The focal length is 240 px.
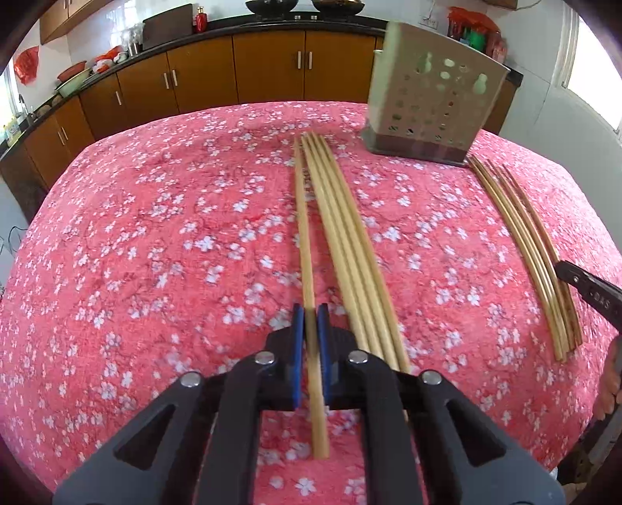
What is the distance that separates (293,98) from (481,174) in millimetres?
1284

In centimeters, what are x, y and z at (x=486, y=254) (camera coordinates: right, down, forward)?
(14.7, 0.0, 16.0)

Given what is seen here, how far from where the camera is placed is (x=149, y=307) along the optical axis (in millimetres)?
125

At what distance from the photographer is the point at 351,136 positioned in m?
0.249

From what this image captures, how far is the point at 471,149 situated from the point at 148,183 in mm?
420

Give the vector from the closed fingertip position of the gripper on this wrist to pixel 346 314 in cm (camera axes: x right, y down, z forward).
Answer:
(2.1, 0.0, 0.1)

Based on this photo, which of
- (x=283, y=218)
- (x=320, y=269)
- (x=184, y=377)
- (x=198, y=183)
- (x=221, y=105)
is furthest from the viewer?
(x=221, y=105)

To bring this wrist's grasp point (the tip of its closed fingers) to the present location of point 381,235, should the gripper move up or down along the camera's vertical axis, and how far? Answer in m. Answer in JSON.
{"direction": "up", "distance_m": 0.047}

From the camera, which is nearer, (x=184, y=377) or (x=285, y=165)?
(x=184, y=377)

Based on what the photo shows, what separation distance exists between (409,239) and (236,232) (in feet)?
0.409

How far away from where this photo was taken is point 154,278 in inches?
5.39

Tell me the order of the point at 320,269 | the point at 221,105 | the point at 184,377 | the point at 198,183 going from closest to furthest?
the point at 184,377 < the point at 320,269 < the point at 198,183 < the point at 221,105

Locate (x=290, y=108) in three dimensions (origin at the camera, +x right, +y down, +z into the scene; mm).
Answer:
(-26, -199, 286)

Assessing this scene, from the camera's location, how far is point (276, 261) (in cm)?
15.0

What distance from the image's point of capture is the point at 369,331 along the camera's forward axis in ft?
0.404

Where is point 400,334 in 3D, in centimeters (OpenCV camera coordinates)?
(5.1, 4.5, 12.2)

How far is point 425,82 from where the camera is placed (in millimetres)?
158

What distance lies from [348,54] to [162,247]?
4.538ft

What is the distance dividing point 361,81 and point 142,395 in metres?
1.525

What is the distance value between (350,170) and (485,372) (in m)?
0.196

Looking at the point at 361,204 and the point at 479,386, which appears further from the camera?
the point at 361,204

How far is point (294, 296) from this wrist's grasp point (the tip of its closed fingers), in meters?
0.015

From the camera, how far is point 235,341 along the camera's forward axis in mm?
120

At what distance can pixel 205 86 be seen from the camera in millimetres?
1025

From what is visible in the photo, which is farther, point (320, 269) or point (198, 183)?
point (198, 183)

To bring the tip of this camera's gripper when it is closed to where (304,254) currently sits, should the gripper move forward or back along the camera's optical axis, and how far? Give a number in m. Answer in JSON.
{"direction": "forward", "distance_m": 0.020}

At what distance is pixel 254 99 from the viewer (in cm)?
115.2
